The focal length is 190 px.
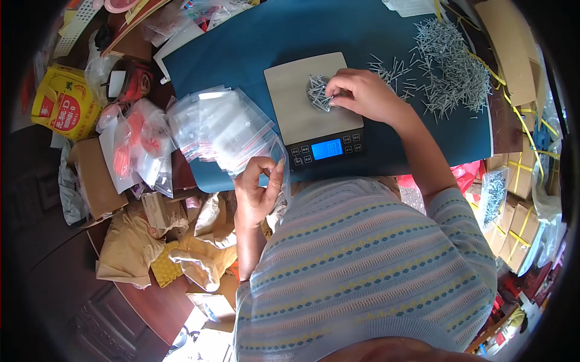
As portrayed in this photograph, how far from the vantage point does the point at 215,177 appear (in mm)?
414

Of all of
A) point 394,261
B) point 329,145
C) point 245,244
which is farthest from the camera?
point 329,145

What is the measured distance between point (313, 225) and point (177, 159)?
15.77 inches

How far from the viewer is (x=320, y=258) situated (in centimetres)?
20.3

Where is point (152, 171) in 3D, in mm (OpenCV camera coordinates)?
(-345, -21, 373)

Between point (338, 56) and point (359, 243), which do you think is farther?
point (338, 56)

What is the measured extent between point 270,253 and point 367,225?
0.130 meters

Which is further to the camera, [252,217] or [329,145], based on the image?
[329,145]

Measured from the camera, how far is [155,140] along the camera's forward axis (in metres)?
0.368

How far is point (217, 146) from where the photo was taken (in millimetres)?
386

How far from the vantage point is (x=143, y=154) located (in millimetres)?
357

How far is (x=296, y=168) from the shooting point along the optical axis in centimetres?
38.7

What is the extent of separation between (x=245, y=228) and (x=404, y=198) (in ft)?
3.001

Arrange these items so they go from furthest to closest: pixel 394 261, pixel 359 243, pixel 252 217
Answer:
pixel 252 217 → pixel 359 243 → pixel 394 261

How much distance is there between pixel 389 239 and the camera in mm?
182

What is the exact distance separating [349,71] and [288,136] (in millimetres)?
166

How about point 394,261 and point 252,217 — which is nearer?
point 394,261

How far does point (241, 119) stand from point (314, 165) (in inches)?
7.27

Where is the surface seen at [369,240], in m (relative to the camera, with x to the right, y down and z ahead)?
(0.090, 0.069, 0.191)

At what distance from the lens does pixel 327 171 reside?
0.394m

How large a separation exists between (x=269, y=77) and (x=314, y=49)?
12.3 centimetres

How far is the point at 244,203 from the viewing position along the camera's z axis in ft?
0.845

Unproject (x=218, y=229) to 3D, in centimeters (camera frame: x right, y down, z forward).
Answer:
(-27.5, 19.1, 65.6)
